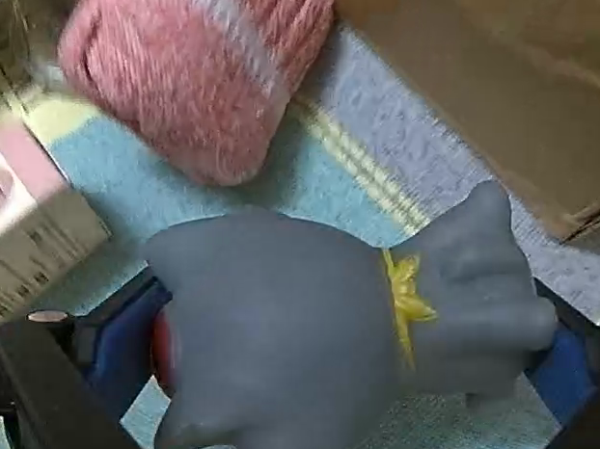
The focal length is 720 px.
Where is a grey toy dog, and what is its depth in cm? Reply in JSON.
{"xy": [296, 330], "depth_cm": 11.1}
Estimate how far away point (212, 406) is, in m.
0.106
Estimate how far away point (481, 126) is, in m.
0.209
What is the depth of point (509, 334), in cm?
11.3
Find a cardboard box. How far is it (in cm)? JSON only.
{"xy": [580, 69], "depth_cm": 15.4}
